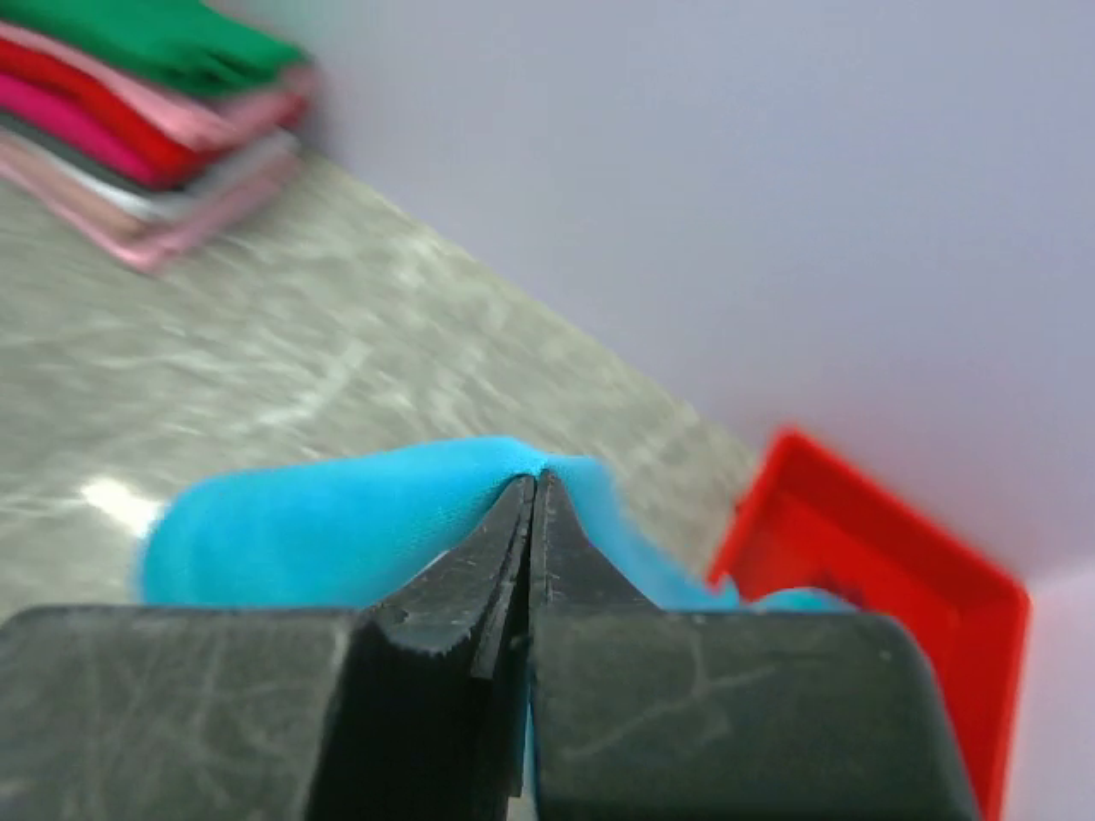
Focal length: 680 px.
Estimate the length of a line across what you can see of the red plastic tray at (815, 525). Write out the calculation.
Actual size ~ 29.3 cm
Edges: (753, 485), (1014, 711)
Size in the image = sqrt((1014 - 753)**2 + (711 - 485)**2) = 345 px
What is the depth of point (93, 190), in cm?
60.7
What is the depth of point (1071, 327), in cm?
47.9
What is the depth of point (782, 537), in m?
0.688
